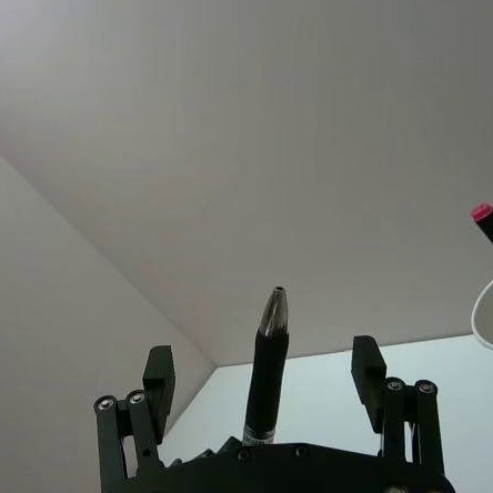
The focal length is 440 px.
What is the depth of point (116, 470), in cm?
12.5
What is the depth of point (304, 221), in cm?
48.3
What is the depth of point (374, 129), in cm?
36.0
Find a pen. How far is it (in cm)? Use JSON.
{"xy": [268, 376], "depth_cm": 15.2}
